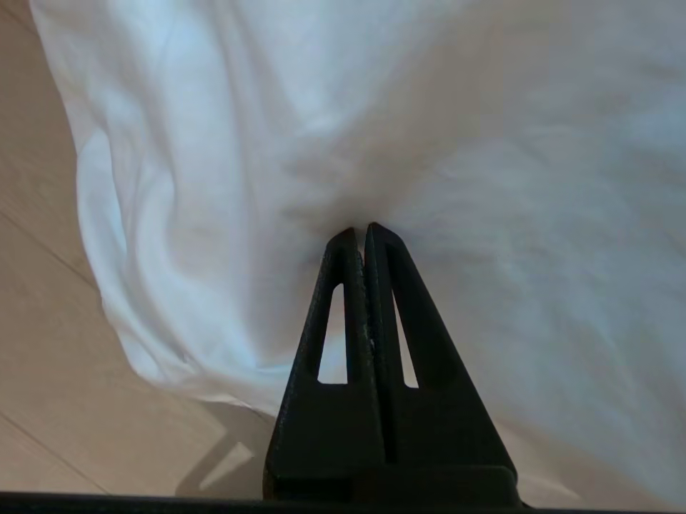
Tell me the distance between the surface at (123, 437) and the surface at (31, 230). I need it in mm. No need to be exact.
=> Measured point to point, the surface at (123, 437) and the surface at (31, 230) are 311 millimeters apart.
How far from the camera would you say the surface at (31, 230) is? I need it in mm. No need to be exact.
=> Relative to the camera, the surface at (31, 230) sits at a depth of 609 millimeters.
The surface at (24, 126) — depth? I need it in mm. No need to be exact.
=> Judging by eye, the surface at (24, 126) is 602 millimeters from the camera.
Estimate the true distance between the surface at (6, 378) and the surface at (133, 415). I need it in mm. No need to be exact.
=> The real-world distance between the surface at (6, 378) and the surface at (133, 415) is approximately 182 millimeters.
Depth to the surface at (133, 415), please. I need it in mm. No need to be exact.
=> Looking through the camera, the surface at (133, 415) is about 628 millimeters away.
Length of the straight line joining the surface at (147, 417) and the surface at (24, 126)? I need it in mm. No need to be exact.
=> The straight-line distance between the surface at (147, 417) and the surface at (24, 126) is 427 millimeters.
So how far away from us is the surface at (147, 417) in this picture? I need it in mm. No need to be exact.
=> The depth of the surface at (147, 417) is 629 millimeters.
